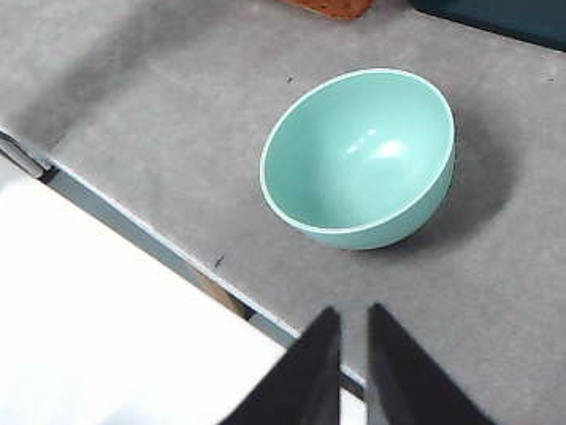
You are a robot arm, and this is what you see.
**Question:** In terms of distance to the camera, which is greater: point (49, 35) or point (324, 373)? Tell me briefly.
**Answer:** Point (49, 35) lies farther out.

**Question:** In terms of distance from the camera, by what margin does point (476, 122) exceed point (558, 381) (millimetres)? Tell me briefly.
**Answer:** About 104 millimeters.

**Question:** Estimate the camera's range to point (156, 332). Use millimetres. Tell me briefly.
**Answer:** Around 470 millimeters.

**Question:** Judging by depth only, is point (205, 316) nearer to the viewer than point (295, 46)?
**Answer:** yes

